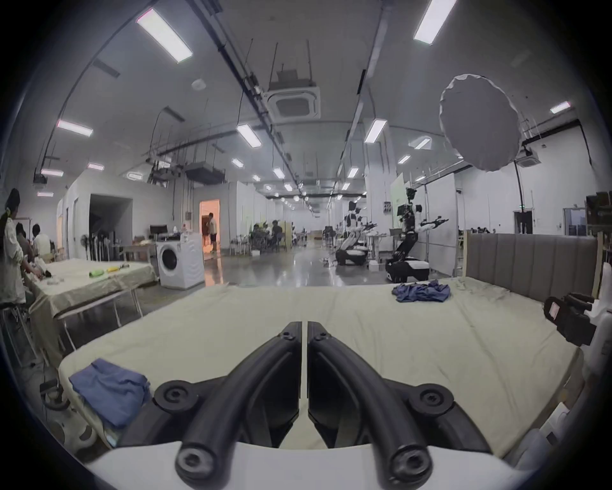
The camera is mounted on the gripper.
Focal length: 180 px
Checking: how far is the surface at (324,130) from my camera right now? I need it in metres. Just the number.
6.605
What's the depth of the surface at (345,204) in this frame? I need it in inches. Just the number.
327.9
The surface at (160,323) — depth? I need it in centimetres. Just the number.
53.6
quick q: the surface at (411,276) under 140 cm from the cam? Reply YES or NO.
NO.
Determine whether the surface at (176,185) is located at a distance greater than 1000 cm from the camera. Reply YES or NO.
NO.
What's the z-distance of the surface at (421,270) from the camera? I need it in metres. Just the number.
2.444
